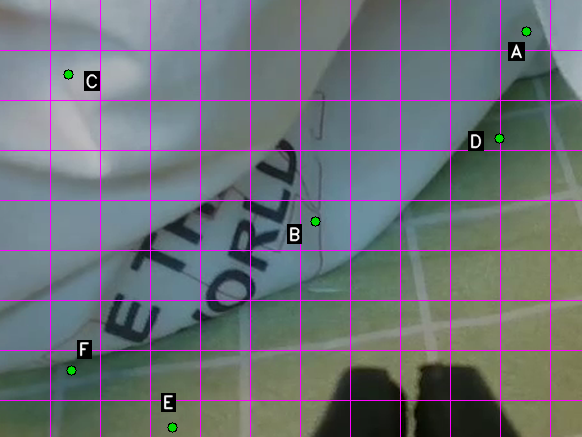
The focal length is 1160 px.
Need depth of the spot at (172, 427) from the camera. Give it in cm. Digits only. 28.8
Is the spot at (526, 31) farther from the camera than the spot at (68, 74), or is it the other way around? spot at (526, 31)
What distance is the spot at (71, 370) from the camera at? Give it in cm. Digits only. 30.5
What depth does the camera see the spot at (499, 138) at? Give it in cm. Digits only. 34.4
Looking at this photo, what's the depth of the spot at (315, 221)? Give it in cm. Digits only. 31.0
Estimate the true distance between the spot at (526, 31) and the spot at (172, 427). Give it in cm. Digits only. 14.0
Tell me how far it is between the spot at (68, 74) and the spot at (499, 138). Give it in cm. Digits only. 15.5
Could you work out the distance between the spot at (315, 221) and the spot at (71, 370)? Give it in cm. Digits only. 7.3
